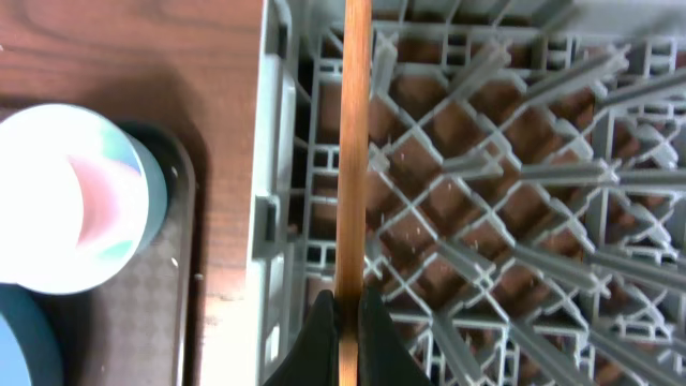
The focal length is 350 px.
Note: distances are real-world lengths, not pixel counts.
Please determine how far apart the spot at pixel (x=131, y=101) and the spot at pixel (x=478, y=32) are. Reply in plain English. In the real scene, the spot at pixel (x=131, y=101) and the spot at pixel (x=478, y=32) are separated by 26.0 centimeters, point to point.
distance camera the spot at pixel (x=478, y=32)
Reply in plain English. In this image, the depth of the spot at pixel (x=478, y=32) is roughly 23.4 centimeters.
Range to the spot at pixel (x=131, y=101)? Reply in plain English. The spot at pixel (x=131, y=101) is at a depth of 26.7 centimeters.
